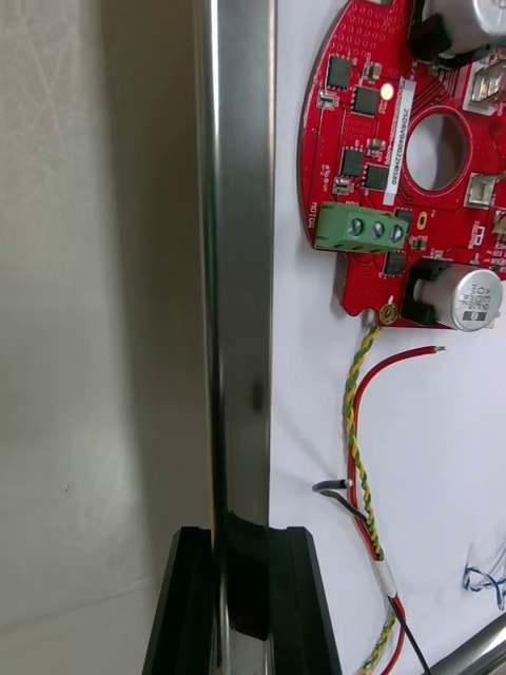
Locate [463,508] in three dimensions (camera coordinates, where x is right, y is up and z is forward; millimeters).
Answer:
(104, -82, 196)

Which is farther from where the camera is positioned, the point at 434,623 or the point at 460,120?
the point at 434,623

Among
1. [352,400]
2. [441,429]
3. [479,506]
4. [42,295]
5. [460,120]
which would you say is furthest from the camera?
[479,506]

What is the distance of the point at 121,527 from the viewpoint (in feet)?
0.41

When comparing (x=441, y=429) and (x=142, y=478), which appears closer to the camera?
(x=142, y=478)

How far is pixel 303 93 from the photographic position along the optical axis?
0.11 meters

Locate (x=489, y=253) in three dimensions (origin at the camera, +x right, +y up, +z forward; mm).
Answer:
(83, 28, 139)

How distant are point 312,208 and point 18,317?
8.3 centimetres

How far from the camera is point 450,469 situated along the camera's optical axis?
0.18 metres

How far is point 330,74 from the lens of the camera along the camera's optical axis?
0.11 m

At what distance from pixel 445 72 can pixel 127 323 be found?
11.5cm

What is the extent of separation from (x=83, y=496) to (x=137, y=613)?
0.173 feet

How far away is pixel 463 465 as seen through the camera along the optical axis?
0.19 m

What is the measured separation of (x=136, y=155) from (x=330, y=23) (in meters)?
0.06

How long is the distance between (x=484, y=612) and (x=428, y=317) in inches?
8.26

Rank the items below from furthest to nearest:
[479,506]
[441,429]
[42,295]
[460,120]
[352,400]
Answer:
[479,506] → [441,429] → [352,400] → [460,120] → [42,295]

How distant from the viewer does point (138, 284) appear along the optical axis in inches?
4.19

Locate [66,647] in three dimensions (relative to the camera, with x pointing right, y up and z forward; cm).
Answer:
(-5.6, -9.8, 13.0)

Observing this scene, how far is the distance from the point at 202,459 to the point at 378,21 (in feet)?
0.44

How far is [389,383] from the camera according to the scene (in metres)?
0.15

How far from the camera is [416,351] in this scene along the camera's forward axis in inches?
5.99

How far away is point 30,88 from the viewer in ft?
0.28

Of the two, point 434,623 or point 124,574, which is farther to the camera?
point 434,623
